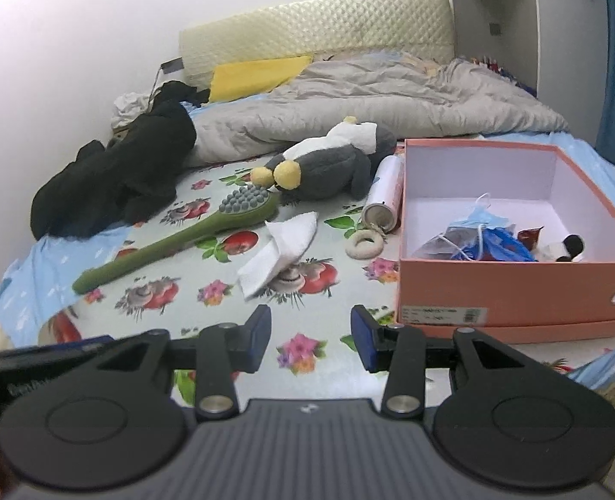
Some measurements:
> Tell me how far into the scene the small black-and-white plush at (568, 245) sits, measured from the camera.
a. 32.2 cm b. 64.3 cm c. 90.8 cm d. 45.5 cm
a
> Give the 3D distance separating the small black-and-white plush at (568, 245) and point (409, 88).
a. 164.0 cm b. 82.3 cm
b
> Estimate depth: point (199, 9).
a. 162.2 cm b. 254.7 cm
a
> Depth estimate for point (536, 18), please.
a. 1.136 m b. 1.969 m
a
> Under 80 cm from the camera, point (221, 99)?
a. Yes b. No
b
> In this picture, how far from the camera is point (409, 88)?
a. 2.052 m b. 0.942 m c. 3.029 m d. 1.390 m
b
